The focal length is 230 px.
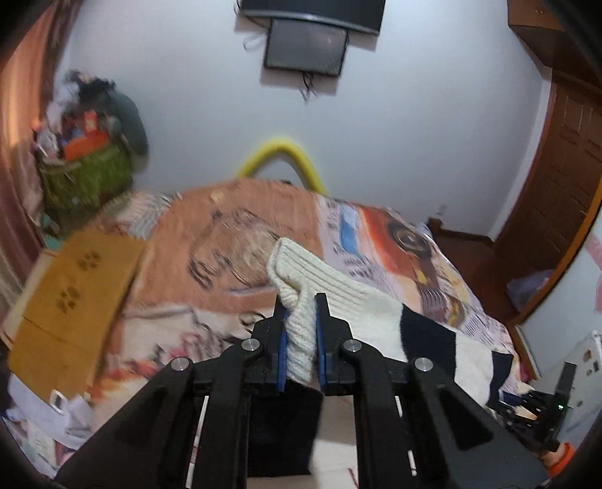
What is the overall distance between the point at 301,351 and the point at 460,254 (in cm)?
201.0

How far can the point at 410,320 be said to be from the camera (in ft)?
0.495

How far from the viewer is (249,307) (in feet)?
1.390

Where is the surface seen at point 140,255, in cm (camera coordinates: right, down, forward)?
(-41.3, 3.3, 48.8)

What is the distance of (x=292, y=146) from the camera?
122.7 cm

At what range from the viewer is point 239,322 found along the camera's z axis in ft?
1.287

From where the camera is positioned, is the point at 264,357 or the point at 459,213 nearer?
the point at 264,357

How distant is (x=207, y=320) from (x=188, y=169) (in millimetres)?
1189

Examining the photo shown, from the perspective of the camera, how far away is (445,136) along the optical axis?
121.0 centimetres

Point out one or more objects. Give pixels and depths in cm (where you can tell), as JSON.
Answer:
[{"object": "flat orange-brown box", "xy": [72, 297]}, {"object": "printed blanket", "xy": [233, 240], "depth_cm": 51.3}, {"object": "cluttered green basket", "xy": [83, 176]}, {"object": "sleeve", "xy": [425, 331]}]

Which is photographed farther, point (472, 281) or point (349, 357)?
point (472, 281)

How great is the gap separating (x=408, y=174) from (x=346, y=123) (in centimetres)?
55.7

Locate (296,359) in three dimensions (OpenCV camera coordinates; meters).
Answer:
(-0.002, 0.049, 0.088)

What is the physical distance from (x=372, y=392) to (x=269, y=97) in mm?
1312

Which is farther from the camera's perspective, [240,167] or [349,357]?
[240,167]

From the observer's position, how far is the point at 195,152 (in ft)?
3.949

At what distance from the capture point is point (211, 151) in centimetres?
121.4

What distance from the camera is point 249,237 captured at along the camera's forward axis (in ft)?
1.703
